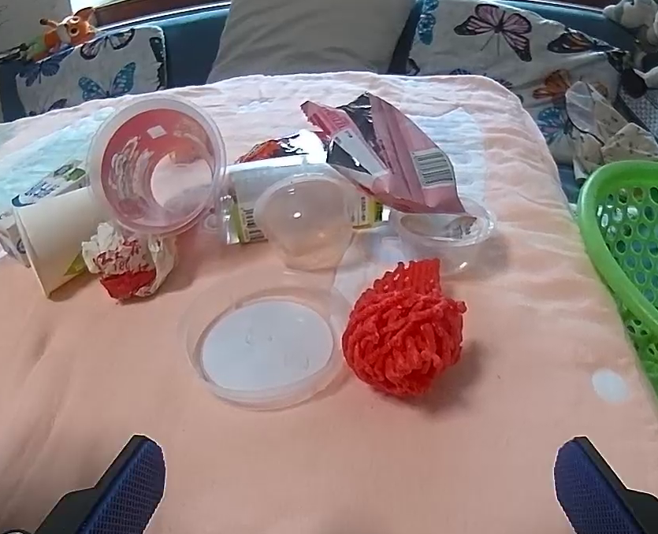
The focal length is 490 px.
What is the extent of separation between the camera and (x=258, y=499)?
19.2 cm

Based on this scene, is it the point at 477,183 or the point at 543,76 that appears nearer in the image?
the point at 477,183

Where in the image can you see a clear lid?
[267,346]

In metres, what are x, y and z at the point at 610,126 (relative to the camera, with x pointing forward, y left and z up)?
(1.017, -0.682, 0.360)

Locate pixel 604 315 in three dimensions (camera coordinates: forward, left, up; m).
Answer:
(0.257, -0.164, -0.027)

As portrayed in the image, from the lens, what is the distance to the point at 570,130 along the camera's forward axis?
1048 mm

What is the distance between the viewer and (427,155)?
30.4 centimetres

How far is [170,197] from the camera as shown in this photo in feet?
0.988

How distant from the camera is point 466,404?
223 millimetres

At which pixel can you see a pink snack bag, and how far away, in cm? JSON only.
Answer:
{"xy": [395, 155], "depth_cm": 29.5}

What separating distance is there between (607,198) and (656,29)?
1.113 meters

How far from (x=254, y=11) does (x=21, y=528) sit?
1337 mm

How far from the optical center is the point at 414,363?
0.619 ft

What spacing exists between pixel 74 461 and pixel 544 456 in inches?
9.09

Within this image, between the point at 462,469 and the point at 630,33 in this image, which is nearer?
the point at 462,469

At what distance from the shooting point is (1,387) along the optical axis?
25.0cm

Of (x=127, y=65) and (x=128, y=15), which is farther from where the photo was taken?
(x=128, y=15)

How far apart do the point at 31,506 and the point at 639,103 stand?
57.74 inches

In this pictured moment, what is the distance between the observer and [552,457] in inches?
7.61
